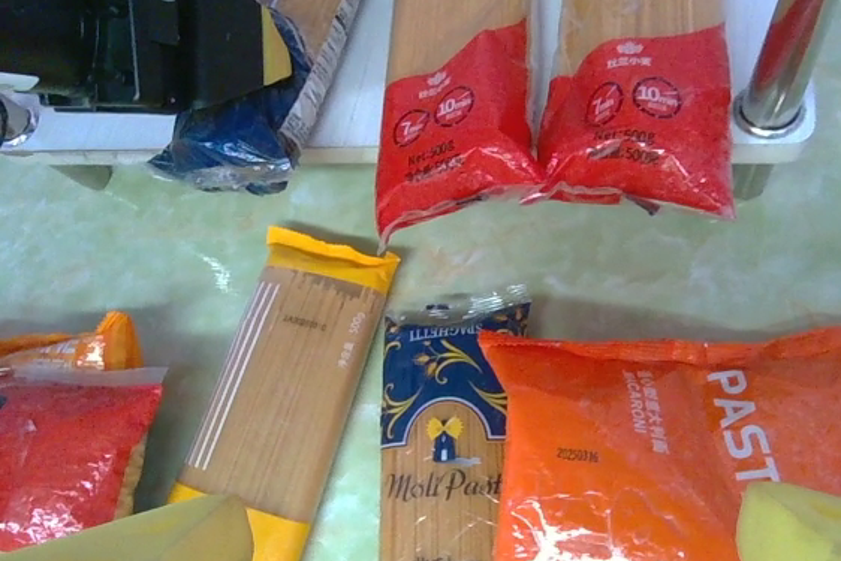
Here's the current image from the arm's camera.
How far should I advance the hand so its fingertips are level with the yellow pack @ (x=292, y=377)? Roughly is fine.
20 cm.

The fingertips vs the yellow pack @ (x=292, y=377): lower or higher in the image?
Lower.

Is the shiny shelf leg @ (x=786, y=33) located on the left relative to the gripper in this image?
No.

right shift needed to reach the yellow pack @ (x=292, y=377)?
No.

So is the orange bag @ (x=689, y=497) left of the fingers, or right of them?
Right.

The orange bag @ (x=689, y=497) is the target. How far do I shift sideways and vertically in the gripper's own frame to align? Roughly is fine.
8 cm right, 9 cm down.

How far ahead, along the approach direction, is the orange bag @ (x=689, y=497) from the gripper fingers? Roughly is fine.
10 cm.

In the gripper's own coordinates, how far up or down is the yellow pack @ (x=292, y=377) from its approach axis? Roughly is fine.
11 cm down.

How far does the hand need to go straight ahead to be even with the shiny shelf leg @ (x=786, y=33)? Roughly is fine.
17 cm.

